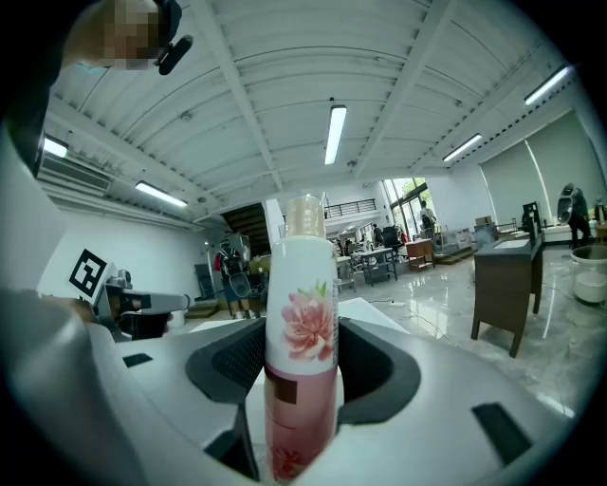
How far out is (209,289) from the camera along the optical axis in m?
3.903

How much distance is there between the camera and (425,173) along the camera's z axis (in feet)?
10.699

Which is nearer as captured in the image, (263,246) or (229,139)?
(229,139)

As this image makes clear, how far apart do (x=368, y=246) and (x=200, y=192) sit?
4477 mm

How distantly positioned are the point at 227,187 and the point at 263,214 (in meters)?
1.359

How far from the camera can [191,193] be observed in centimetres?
247.3

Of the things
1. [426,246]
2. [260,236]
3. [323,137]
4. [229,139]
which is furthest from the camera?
[260,236]

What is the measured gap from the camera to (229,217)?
3.946 m

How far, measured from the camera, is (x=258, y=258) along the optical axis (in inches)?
133.72

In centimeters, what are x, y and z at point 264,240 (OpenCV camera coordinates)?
(-124.3, -9.4, 433.5)

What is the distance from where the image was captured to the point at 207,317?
278.7 cm

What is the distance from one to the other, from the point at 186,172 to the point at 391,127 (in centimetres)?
369.2

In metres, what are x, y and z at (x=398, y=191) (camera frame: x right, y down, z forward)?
(3.514, -1.945, 4.547)

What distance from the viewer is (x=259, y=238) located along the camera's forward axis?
169.85 inches

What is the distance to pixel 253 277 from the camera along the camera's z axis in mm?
3168

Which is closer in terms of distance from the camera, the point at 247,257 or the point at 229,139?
the point at 229,139

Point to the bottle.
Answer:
(304, 323)

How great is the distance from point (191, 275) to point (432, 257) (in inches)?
269.65
